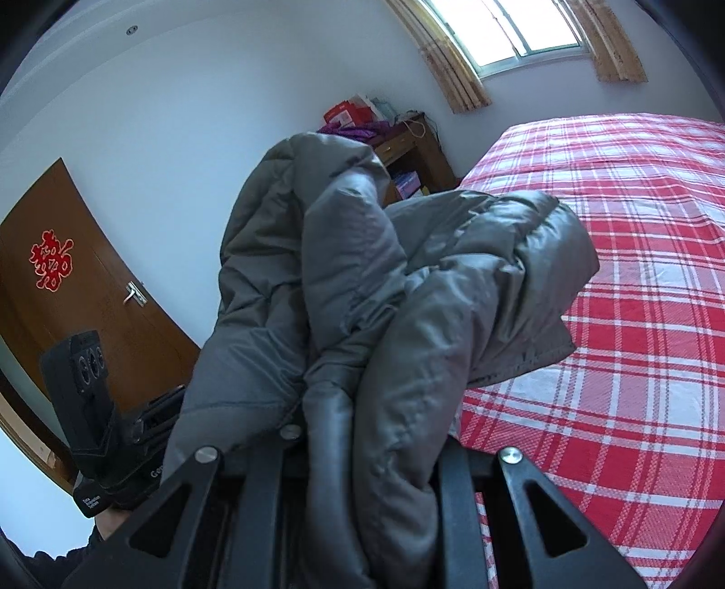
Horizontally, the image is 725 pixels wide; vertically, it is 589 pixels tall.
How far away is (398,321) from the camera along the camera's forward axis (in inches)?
3.45

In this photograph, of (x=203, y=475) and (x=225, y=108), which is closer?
(x=203, y=475)

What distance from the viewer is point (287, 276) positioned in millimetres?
123

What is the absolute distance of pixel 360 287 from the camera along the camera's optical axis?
0.101 m

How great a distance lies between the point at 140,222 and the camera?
1.245 meters

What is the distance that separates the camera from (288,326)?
116 mm

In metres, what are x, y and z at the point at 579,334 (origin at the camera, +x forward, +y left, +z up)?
(0.220, -0.239, -0.026)

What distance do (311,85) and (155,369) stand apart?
7.874 ft

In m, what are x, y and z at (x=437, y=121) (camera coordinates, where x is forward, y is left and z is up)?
(1.793, -0.681, 1.533)

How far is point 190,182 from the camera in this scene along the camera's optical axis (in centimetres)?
141.0

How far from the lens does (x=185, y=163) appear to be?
4.465 ft

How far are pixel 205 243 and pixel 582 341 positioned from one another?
1.837 metres

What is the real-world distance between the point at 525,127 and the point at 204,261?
1933 millimetres

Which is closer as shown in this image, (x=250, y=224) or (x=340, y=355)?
(x=340, y=355)

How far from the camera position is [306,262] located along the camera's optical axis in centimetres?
10.5

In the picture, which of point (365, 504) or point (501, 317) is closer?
point (365, 504)

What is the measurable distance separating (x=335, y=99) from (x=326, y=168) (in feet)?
8.272
